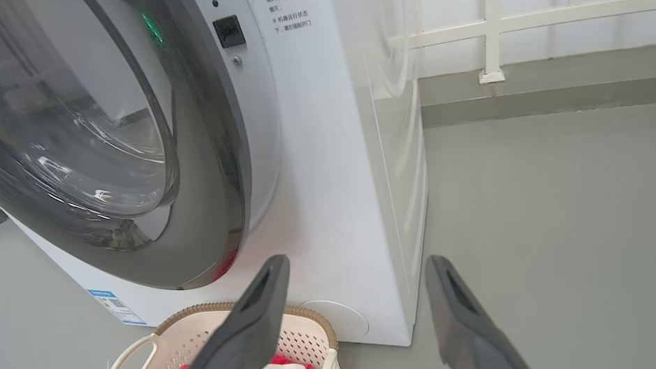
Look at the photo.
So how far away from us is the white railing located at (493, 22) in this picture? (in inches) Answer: 37.9 in.
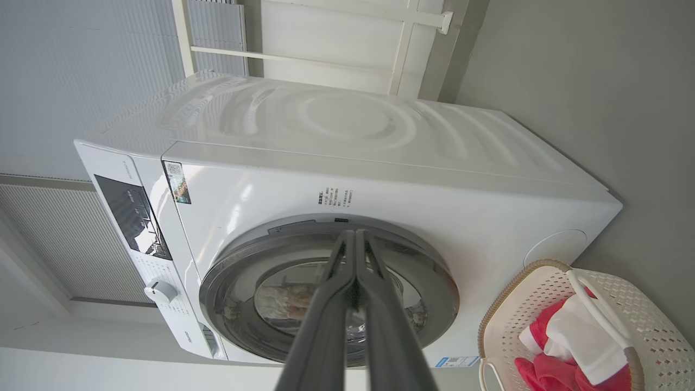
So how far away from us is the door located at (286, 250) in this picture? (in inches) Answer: 15.1 in.
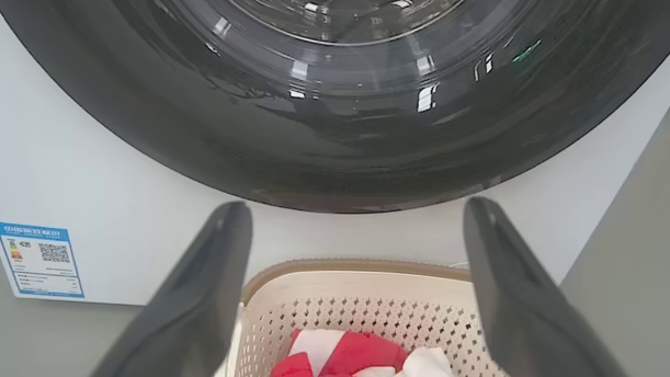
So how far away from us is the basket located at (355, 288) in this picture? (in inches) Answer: 21.6 in.
